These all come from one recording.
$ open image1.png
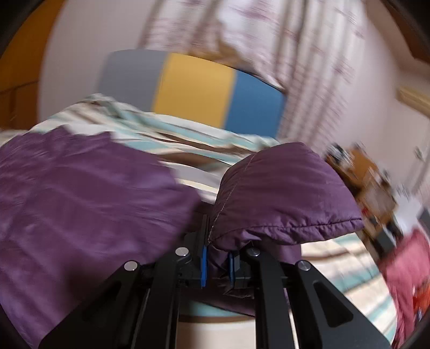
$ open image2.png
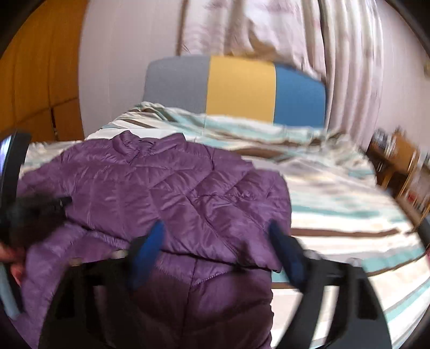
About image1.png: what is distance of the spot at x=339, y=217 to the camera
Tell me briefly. Close to 7.2 cm.
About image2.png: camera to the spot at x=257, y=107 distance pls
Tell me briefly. 82.0 cm.
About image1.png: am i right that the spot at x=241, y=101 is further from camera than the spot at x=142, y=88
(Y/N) Y.
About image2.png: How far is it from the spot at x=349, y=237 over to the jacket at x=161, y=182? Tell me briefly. Around 31.9 cm, point to point.
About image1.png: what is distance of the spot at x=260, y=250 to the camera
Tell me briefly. Approximately 8.0 cm.
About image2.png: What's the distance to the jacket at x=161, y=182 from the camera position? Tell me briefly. Depth: 22.6 cm.
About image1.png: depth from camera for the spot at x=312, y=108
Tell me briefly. Estimated at 101.6 cm.
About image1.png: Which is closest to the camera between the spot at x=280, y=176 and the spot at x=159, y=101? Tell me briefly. The spot at x=280, y=176 is nearer the lens.
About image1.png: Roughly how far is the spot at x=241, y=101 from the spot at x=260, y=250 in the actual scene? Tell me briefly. Approximately 93.9 cm.
